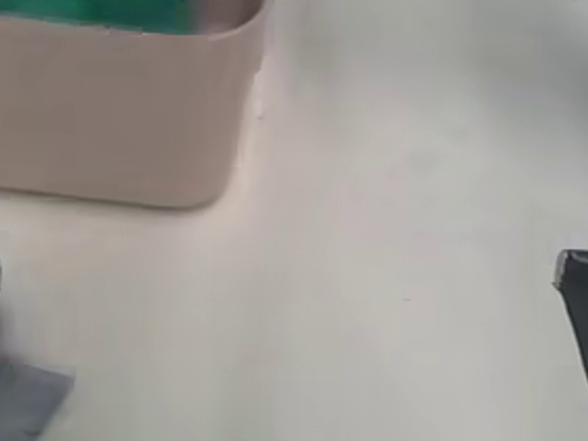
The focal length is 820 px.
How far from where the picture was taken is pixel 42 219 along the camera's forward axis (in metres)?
0.352

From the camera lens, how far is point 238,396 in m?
0.298

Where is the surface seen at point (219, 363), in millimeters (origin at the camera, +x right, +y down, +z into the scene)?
(-29, 54, 309)

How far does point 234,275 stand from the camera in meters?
0.345

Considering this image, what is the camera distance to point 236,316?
1.077 feet

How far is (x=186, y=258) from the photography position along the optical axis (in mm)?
351

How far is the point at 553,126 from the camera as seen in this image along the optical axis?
1.444 feet

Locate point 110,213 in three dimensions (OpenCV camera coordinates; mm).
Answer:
(-82, -3, 358)

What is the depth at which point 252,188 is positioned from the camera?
1.270 feet

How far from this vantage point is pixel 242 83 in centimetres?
31.8

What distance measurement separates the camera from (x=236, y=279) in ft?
1.127

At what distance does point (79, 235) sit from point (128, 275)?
3.1 cm

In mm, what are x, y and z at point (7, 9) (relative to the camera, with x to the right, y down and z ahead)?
(-143, -105, 390)
